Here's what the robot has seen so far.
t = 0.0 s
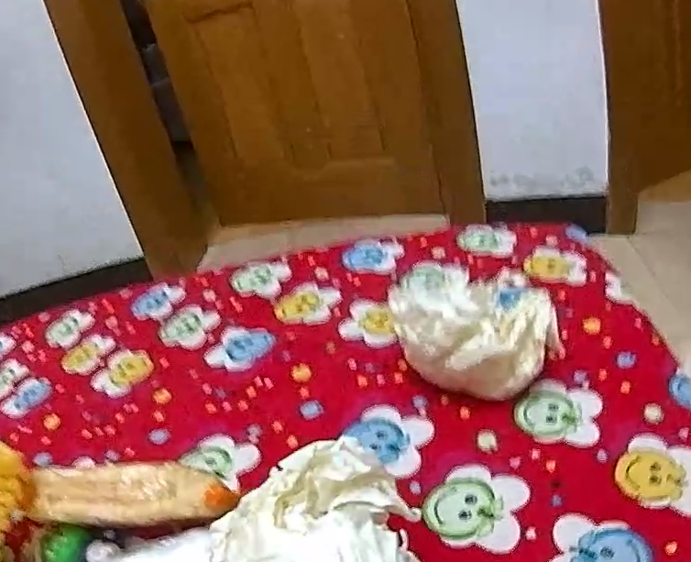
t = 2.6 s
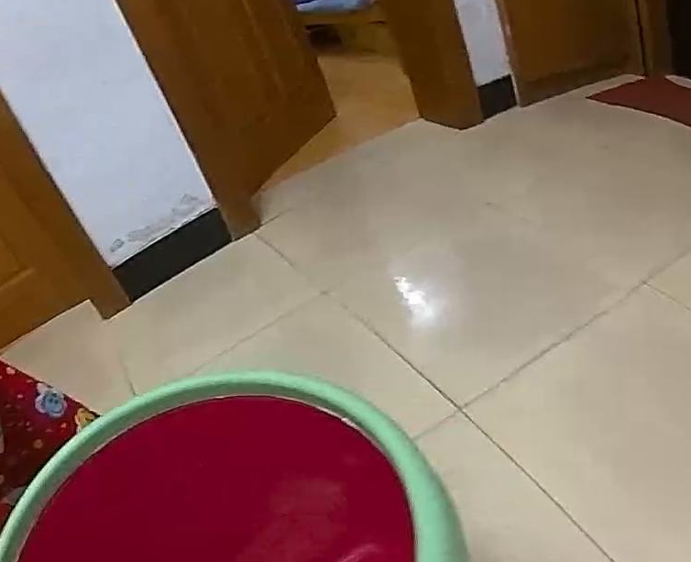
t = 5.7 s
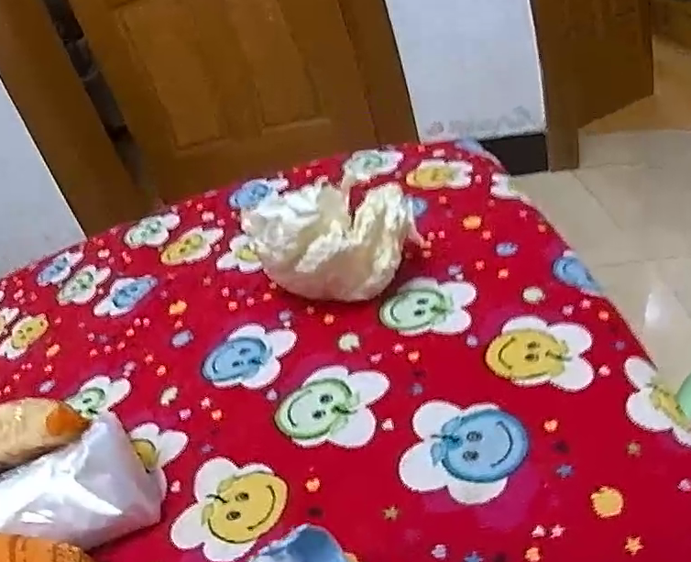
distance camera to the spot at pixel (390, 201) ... 218 mm.
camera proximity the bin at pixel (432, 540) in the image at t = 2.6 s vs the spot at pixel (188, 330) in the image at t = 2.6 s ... The bin at pixel (432, 540) in the image at t = 2.6 s.
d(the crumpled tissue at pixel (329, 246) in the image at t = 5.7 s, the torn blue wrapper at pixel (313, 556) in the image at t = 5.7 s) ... 119 mm.
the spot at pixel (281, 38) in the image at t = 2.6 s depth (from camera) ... 2066 mm.
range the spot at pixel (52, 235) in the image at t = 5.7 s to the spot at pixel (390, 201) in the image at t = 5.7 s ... 1617 mm.
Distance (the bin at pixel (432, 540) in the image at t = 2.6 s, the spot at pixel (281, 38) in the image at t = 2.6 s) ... 2191 mm.
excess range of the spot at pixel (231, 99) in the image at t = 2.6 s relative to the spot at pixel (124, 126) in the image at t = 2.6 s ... 450 mm.
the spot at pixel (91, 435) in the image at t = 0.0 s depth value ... 259 mm.
